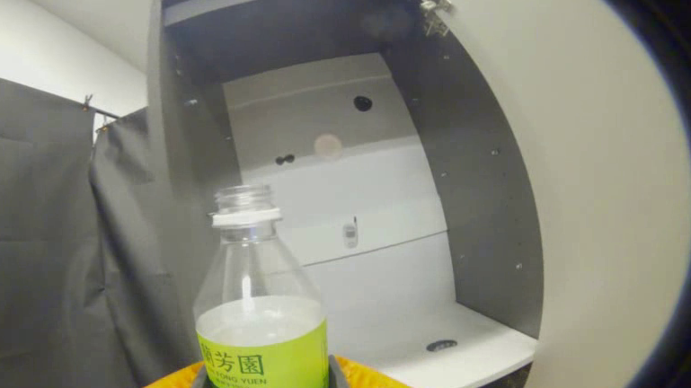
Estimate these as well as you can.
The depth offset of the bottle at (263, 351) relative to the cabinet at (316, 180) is -44.7cm.
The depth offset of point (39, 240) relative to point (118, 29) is -98.8cm.
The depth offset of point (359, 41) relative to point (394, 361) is 17.6cm.
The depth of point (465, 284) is 48.2cm.
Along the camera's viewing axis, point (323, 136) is 55.6cm out.
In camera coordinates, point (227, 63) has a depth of 47.4cm.
